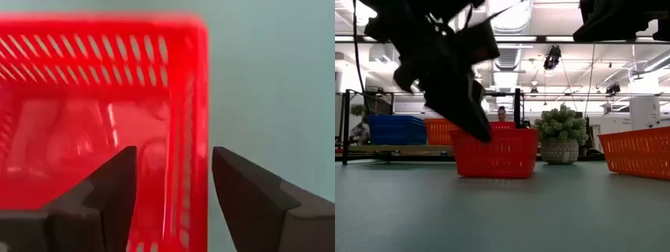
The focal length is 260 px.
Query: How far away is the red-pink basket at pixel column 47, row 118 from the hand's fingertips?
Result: 3.8 in
